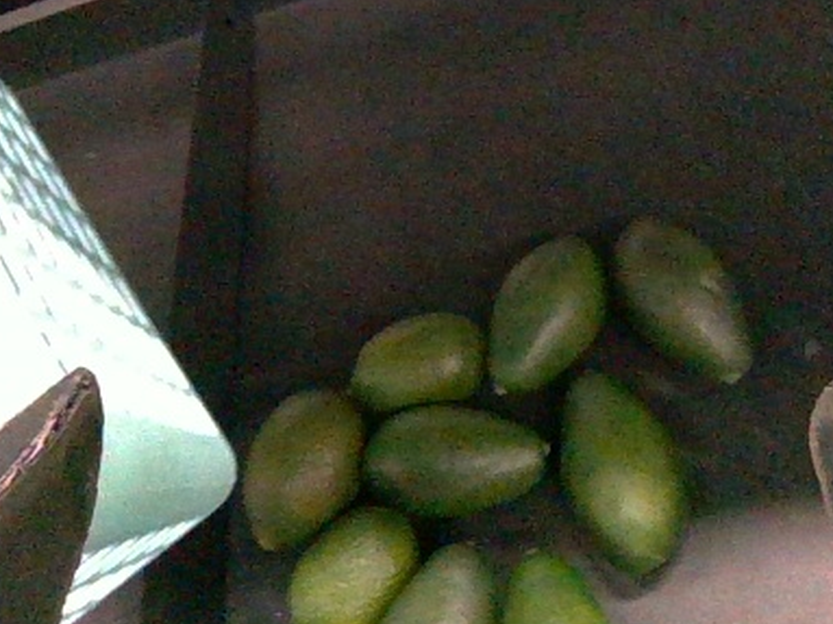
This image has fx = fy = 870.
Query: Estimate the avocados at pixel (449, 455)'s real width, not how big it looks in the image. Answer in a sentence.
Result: Side to side, the width of the avocados at pixel (449, 455) is about 56 millimetres.
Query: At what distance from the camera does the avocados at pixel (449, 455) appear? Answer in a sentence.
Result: The depth of the avocados at pixel (449, 455) is 450 millimetres.
